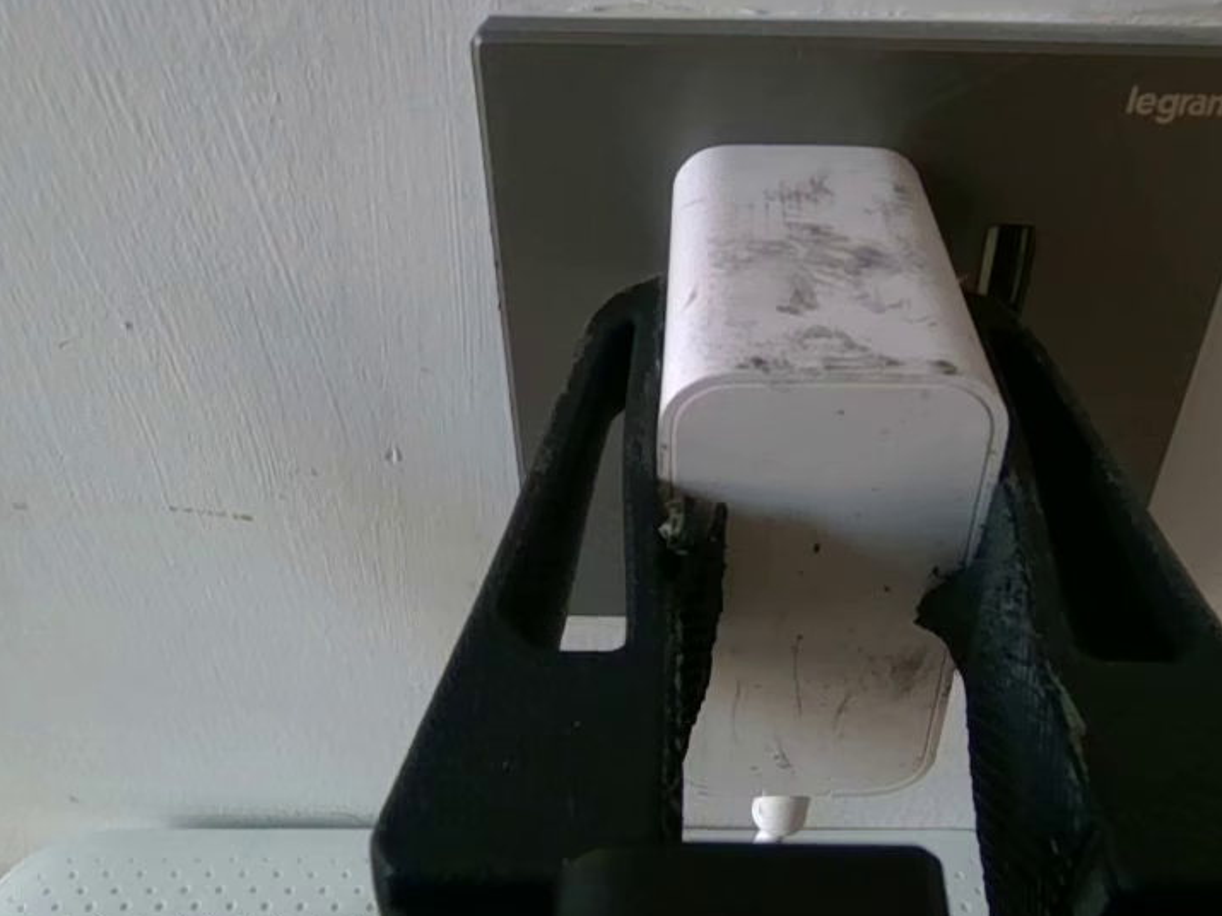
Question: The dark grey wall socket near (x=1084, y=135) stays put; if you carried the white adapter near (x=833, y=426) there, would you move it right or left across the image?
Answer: right

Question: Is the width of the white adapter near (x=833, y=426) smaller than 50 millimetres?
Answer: yes

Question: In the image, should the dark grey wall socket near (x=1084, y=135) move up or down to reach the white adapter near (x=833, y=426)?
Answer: down

